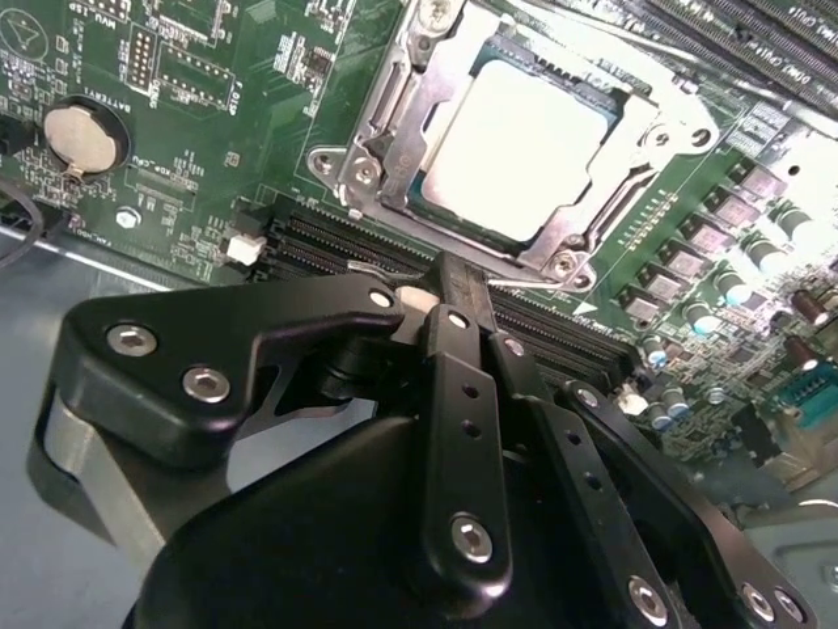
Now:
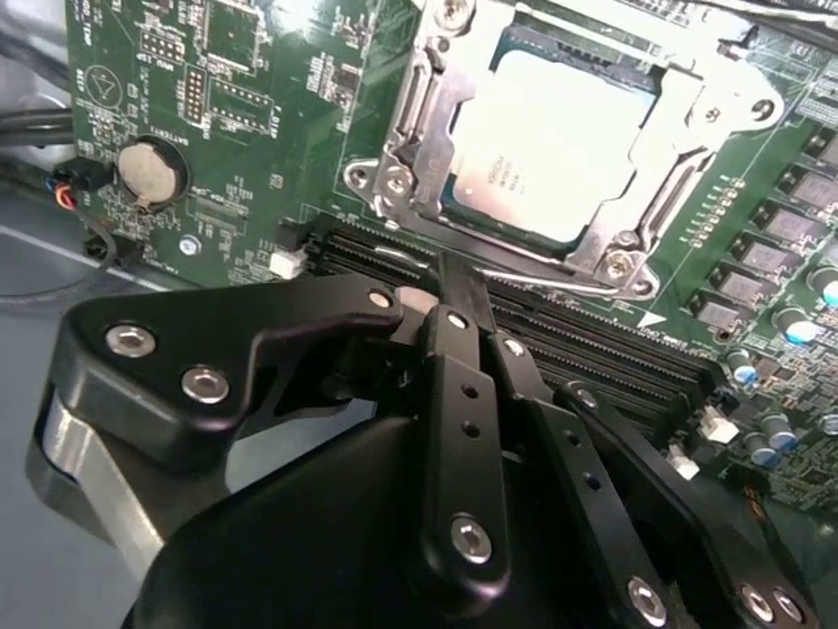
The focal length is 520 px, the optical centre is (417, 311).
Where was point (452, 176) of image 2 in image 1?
[421, 172]
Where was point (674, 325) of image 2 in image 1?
[603, 314]
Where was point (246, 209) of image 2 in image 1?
[196, 184]
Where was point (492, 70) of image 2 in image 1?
[473, 75]
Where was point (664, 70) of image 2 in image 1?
[627, 95]
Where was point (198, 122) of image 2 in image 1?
[144, 89]
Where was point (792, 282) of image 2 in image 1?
[702, 282]
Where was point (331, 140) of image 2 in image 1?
[296, 124]
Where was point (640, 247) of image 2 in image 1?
[586, 247]
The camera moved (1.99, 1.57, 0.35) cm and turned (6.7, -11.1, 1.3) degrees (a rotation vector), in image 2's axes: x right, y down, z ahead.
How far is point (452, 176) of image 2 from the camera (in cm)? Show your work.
Match in image 1: (421, 172)
Lens distortion: small
With the camera's turn undone = (421, 172) rotated by (-6.7, 11.1, -1.3) degrees = (519, 232)
Disparity in x = 519 - 452 = 67 px
Pixels from centre = 519 - 417 = 102 px
Depth = (focal length * move right - pixels from centre * move ahead) / disparity = (520 * 1.99 - 102 * 0.35) / 67 = (1034.8 - 35.7) / 67 = 999.1 / 67 = 14.9 cm
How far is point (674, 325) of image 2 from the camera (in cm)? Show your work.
Match in image 1: (603, 314)
Lens distortion: small
With the camera's turn undone = (603, 314) rotated by (-6.7, 11.1, -1.3) degrees = (730, 373)
Disparity in x = 730 - 674 = 56 px
Pixels from centre = 730 - 417 = 313 px
Depth = (focal length * move right - pixels from centre * move ahead) / disparity = (520 * 1.99 - 313 * 0.35) / 56 = (1034.8 - 109.55) / 56 = 925.25 / 56 = 16.5 cm
